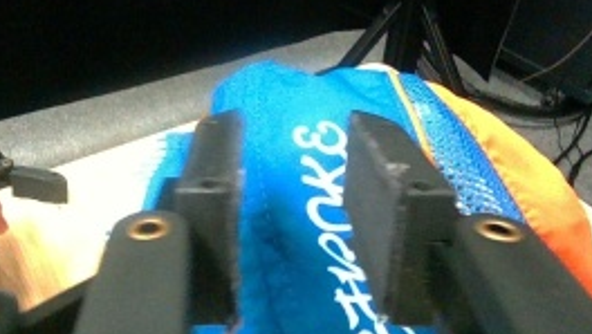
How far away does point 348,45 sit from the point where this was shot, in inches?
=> roughly 60.3 inches
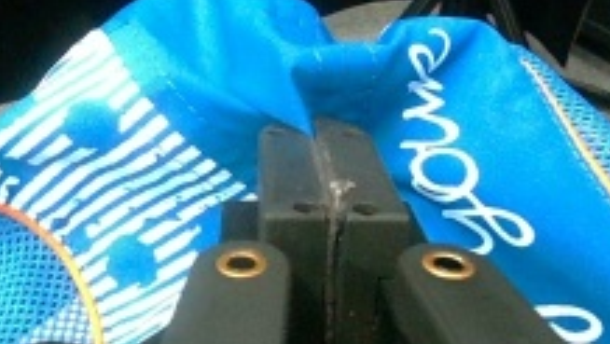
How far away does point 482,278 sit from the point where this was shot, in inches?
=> roughly 2.9 inches
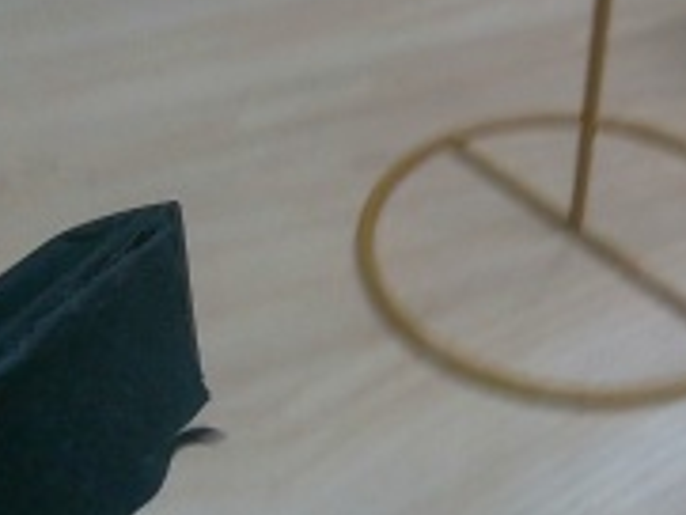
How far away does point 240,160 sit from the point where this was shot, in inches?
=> roughly 13.9 inches
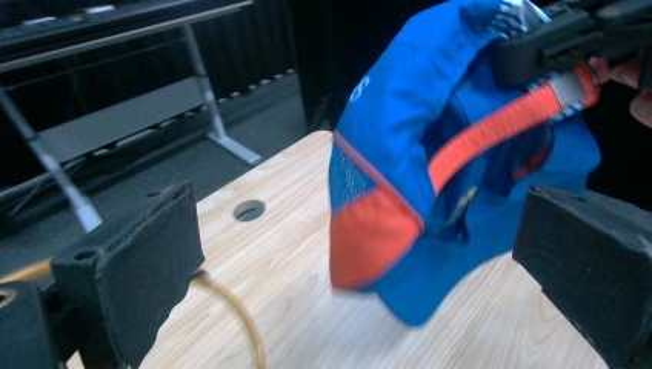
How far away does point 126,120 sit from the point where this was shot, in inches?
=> roughly 60.7 inches
